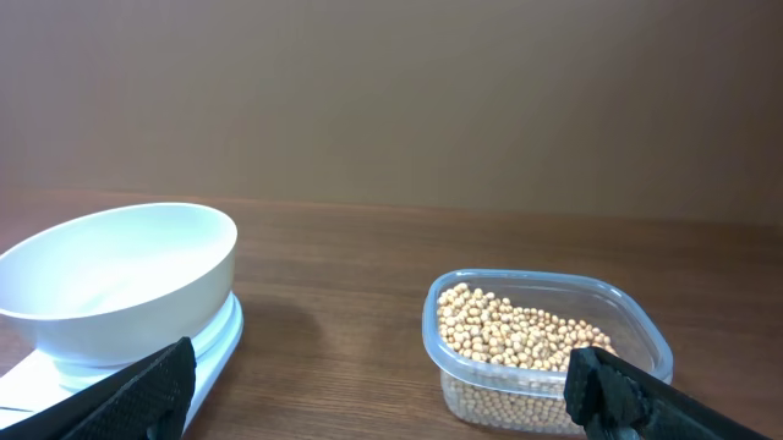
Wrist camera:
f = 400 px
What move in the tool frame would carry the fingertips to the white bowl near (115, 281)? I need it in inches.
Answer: Left 9.7 inches, down 5.0 inches and forward 8.9 inches.
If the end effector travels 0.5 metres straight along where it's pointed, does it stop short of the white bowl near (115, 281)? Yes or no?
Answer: No.
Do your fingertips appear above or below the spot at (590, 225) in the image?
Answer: Below.
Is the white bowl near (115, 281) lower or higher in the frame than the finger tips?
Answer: Higher.
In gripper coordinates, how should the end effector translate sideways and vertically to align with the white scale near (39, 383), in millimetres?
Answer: Left 253 millimetres and down 155 millimetres.
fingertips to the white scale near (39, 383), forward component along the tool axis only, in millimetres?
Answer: 136 millimetres.
